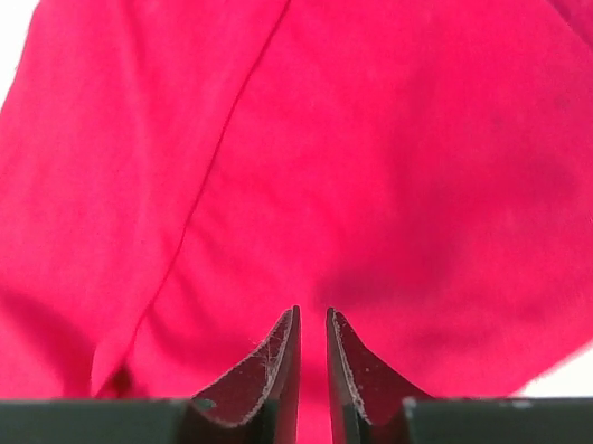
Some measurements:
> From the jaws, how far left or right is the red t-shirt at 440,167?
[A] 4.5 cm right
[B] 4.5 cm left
A
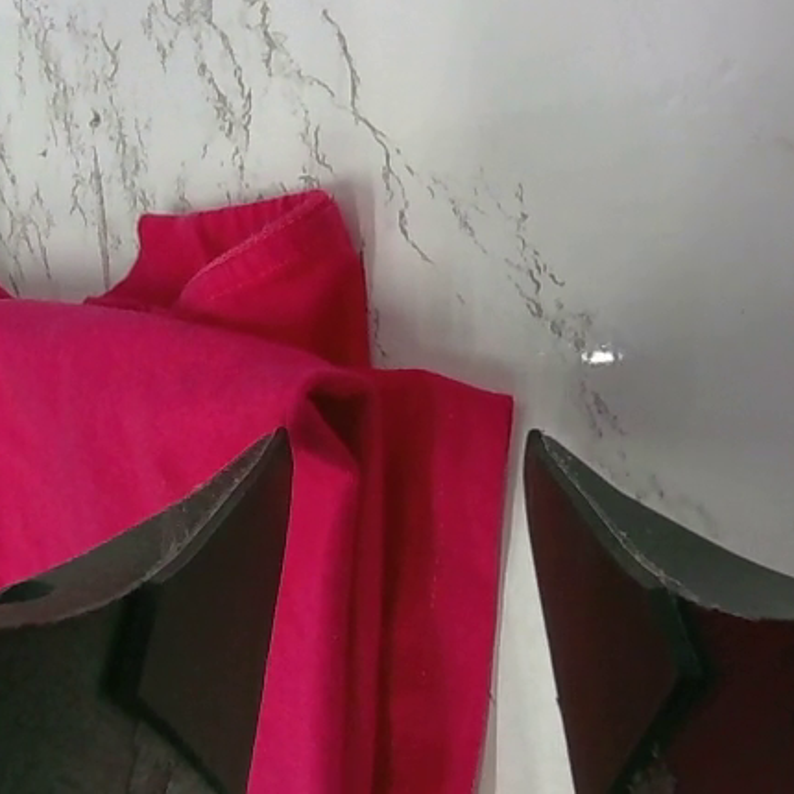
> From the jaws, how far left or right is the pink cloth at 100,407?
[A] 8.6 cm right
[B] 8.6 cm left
B
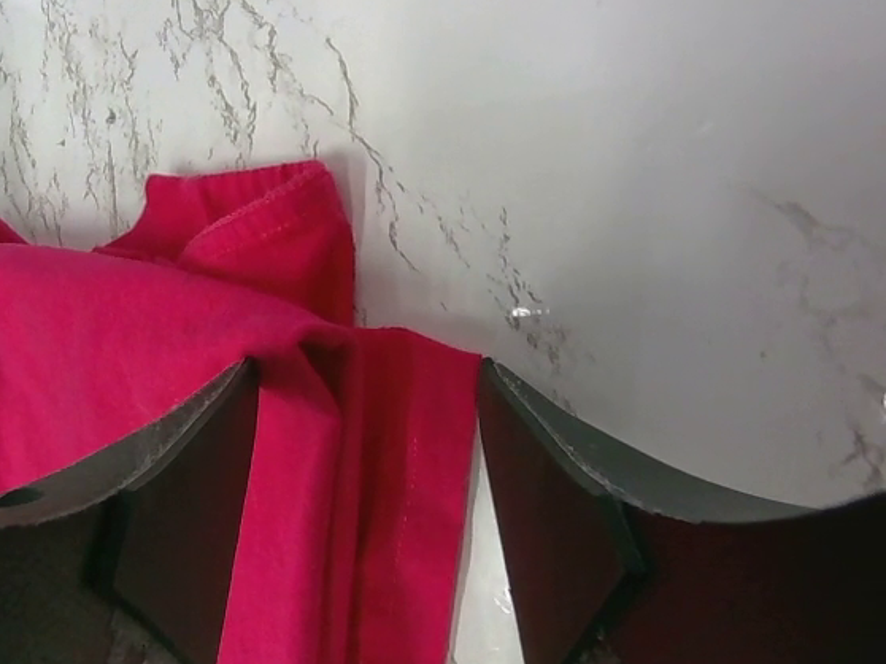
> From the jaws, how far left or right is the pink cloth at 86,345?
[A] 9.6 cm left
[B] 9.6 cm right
A
